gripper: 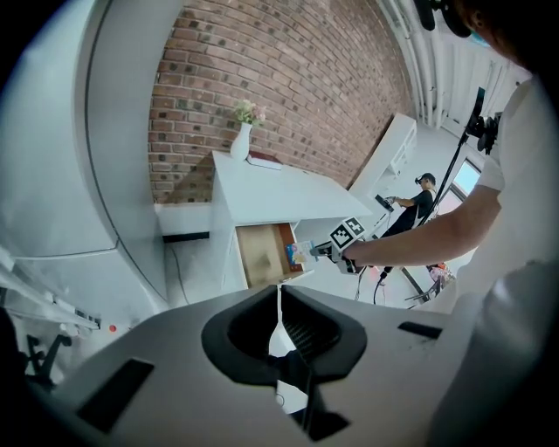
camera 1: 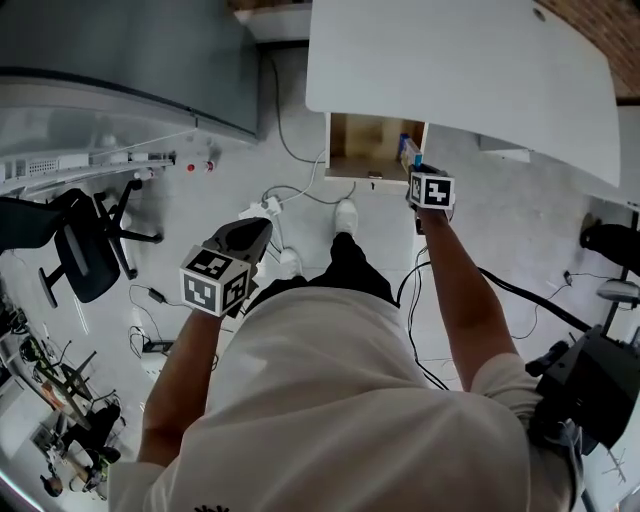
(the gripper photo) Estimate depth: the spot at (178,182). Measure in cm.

The camera is 75.5 cm from the spot at (178,182).

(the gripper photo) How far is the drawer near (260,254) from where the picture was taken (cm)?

I'd say 64.4 cm.

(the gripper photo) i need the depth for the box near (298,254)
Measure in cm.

Maybe 53.1 cm.

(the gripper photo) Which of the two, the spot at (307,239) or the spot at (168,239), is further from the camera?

I'd go with the spot at (307,239).

